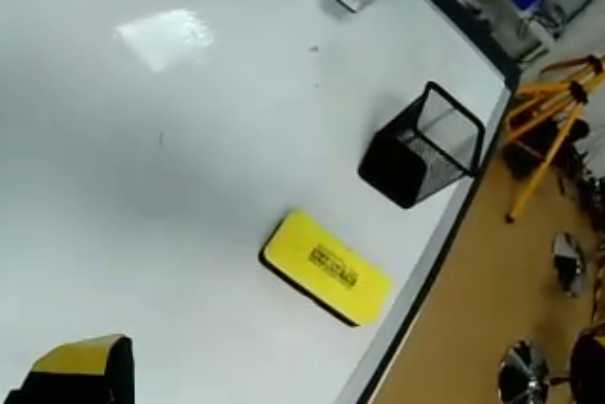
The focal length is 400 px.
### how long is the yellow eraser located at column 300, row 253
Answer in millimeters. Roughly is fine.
114

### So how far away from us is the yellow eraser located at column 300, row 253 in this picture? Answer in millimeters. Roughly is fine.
317

